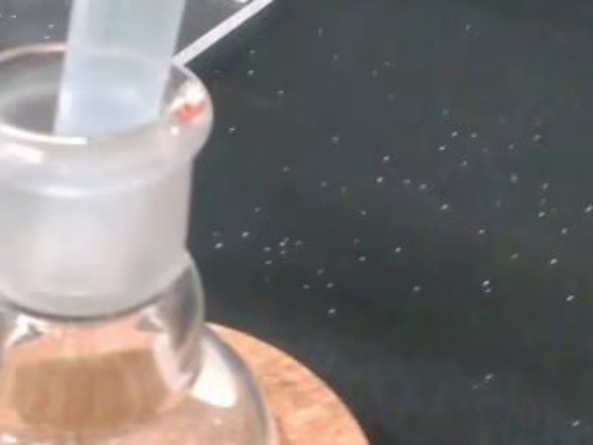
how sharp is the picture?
it's fairly soft and blurry, with little fine detail.
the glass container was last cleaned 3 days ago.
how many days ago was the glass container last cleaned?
3 days ago
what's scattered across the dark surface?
small white specks
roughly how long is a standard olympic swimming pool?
an olympic swimming pool is 50 metres long.
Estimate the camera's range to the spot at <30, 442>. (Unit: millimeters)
129 mm
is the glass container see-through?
yes, it is
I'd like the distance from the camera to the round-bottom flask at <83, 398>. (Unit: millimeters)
129 mm
